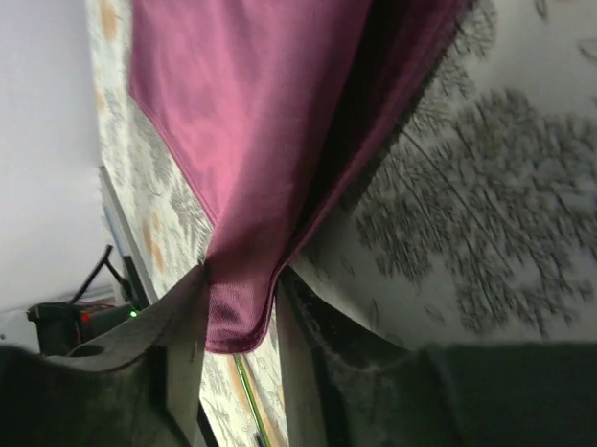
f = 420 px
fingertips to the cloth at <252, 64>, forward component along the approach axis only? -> 6 centimetres.
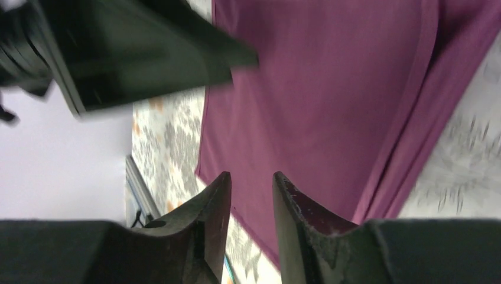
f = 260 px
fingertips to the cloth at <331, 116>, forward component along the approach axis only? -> 5 centimetres.
